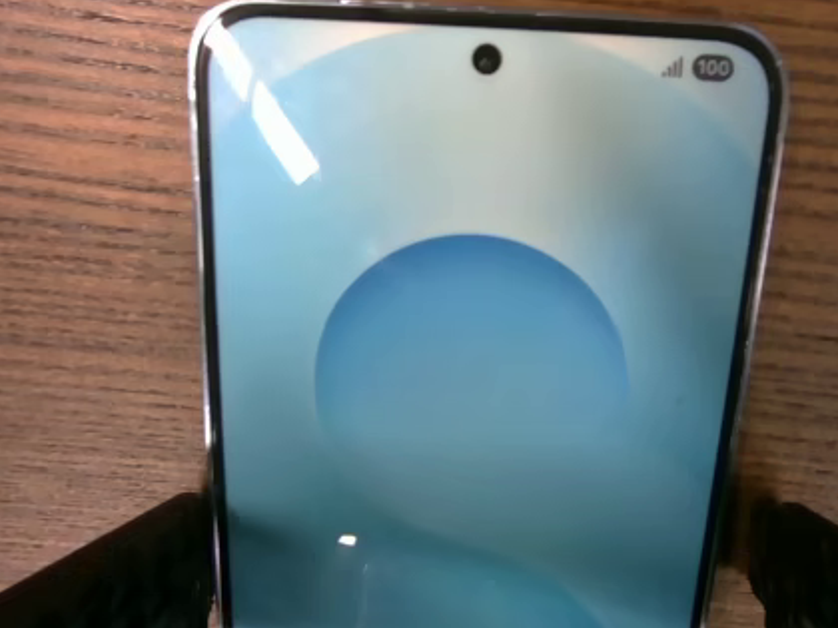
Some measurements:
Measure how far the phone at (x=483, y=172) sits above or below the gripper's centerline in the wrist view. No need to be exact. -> 0.05 meters up.
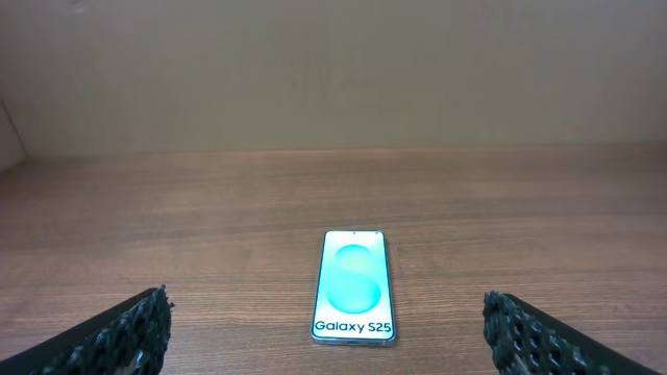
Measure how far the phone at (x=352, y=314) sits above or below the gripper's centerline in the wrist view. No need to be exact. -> 0.16 meters down.
